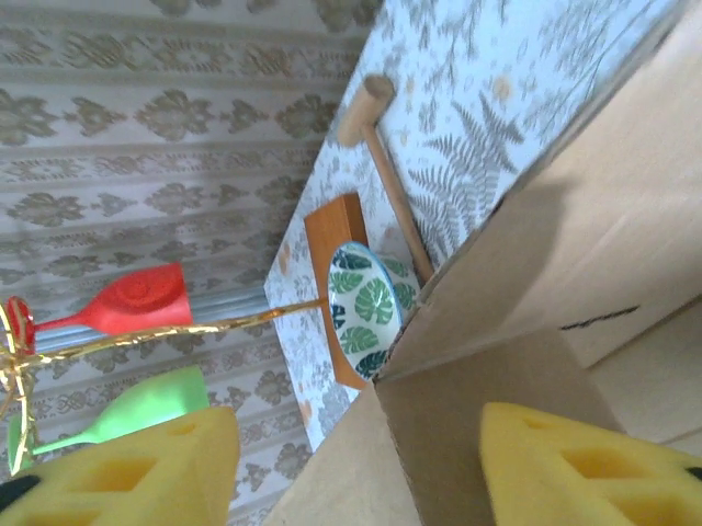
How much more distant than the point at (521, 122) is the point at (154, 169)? 215mm
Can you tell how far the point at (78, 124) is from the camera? 382mm
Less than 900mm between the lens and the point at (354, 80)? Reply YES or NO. YES
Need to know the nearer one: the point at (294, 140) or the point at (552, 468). the point at (552, 468)
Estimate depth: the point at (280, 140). 495mm
